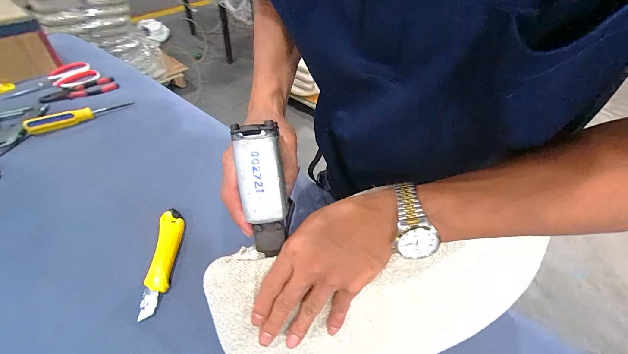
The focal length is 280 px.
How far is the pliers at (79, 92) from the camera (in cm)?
66.1
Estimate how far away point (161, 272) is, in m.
0.425
